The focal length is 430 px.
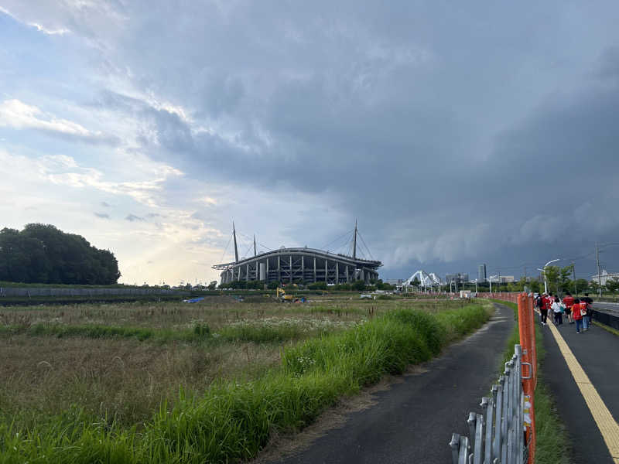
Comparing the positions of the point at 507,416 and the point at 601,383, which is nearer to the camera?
the point at 507,416

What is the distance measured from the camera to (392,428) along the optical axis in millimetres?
6121

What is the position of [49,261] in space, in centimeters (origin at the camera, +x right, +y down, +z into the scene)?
(-4793, 550, 7881)

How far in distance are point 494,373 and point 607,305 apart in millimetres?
45398

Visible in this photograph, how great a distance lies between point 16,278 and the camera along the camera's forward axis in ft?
239

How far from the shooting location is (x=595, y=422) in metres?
6.43

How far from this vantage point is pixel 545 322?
23.0m

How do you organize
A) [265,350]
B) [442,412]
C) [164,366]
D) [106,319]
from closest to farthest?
[442,412] < [164,366] < [265,350] < [106,319]

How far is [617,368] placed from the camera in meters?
10.5

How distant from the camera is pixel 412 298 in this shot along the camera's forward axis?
7244cm

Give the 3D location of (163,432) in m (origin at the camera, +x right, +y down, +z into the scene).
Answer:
(-1.56, 2.14, 4.55)

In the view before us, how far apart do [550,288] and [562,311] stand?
48707mm

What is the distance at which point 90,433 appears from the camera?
4078mm

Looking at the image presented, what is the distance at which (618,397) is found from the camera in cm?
785

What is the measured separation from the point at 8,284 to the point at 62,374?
60704mm

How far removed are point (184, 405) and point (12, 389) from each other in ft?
15.3

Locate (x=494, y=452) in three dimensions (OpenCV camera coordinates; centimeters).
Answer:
(116, 139, 269)

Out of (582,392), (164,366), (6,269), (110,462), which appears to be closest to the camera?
(110,462)

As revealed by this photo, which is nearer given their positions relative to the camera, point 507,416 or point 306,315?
point 507,416

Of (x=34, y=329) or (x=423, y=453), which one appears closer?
(x=423, y=453)

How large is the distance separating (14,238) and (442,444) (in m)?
85.4

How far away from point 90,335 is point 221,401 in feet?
50.9

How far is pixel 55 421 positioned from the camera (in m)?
5.11
